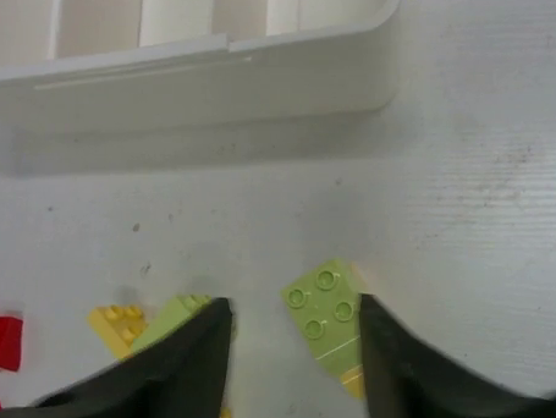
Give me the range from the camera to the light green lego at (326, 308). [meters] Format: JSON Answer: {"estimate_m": 0.21}
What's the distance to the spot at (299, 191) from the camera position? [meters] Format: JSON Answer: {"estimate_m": 0.27}
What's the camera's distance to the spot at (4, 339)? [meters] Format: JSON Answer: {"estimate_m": 0.31}
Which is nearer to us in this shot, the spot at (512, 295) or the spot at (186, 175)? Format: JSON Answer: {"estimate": "spot at (512, 295)"}
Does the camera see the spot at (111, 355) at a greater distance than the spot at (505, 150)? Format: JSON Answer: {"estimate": true}
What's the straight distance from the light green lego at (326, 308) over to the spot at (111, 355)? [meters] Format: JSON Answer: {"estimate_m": 0.15}
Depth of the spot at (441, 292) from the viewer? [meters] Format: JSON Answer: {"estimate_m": 0.23}
